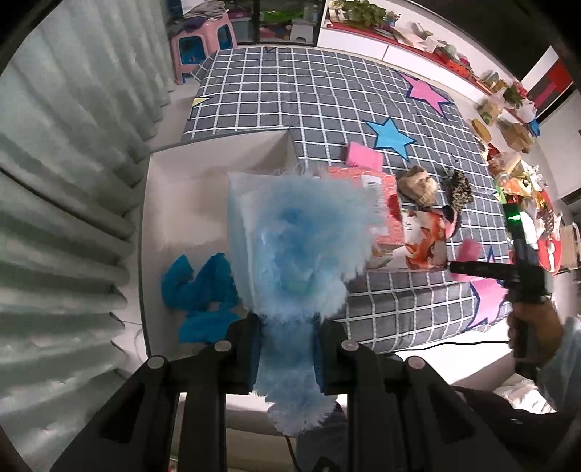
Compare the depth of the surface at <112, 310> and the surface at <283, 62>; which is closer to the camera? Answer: The surface at <283, 62>.
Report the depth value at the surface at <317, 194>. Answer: About 10 cm.
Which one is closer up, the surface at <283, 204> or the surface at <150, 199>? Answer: The surface at <283, 204>.
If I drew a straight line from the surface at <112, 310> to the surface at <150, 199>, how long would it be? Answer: About 90 cm.
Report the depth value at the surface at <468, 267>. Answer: About 23 cm.
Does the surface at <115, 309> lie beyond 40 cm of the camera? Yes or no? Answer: Yes.
